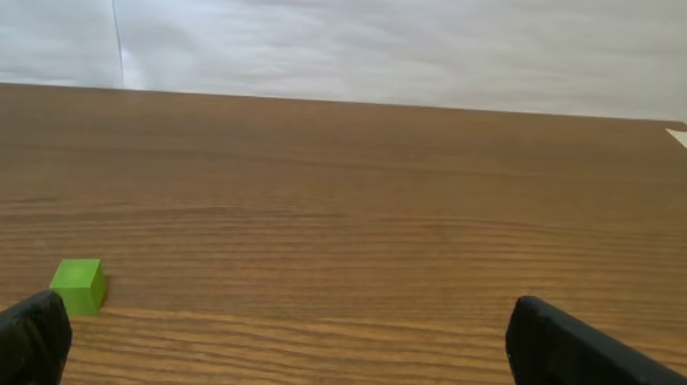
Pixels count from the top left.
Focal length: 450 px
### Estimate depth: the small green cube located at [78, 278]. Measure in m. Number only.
0.295

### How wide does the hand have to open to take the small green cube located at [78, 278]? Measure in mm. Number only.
34

